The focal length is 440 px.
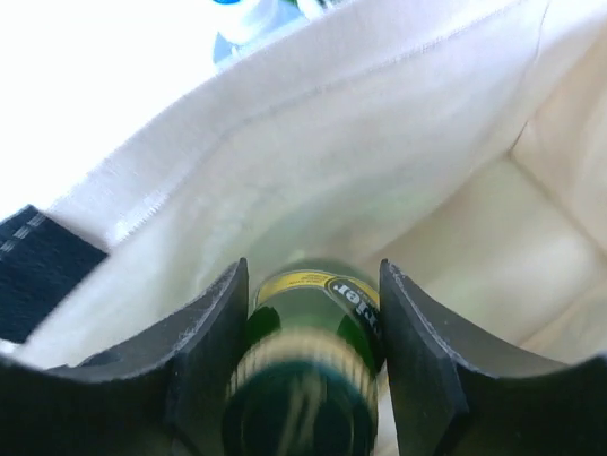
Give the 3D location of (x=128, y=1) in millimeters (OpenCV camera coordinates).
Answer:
(-187, -241, 468)

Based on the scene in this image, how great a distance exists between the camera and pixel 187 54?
43.9 centimetres

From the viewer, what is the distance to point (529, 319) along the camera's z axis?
0.32 metres

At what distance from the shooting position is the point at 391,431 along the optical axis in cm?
31.3

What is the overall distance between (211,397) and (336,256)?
21.3 cm

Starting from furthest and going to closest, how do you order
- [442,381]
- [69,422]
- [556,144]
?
[556,144]
[442,381]
[69,422]

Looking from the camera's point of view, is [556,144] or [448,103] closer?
[448,103]

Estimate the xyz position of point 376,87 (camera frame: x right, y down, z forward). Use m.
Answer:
(0.025, -0.048, 0.148)

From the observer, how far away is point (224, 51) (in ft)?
0.74

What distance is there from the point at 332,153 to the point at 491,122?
3.29 inches

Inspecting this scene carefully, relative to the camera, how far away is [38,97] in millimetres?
460

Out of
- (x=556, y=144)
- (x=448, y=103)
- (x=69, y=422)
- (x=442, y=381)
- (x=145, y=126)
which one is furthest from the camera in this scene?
(x=556, y=144)

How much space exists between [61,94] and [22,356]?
0.40 m

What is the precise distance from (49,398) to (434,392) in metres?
0.06

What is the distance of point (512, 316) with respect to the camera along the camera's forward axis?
0.32 metres

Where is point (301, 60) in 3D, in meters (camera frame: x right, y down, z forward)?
(-0.001, -0.049, 0.128)

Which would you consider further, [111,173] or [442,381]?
[111,173]

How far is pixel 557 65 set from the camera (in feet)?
0.61

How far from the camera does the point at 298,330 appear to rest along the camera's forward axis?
0.367 ft

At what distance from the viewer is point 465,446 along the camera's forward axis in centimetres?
6.3

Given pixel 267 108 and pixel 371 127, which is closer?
pixel 267 108

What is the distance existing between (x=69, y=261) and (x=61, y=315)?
22mm

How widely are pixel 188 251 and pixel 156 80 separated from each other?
324 mm
